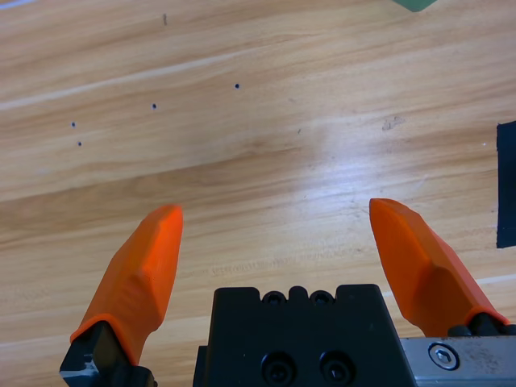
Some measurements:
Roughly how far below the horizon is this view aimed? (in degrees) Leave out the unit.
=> 75
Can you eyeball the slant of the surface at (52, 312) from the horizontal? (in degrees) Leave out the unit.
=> 0
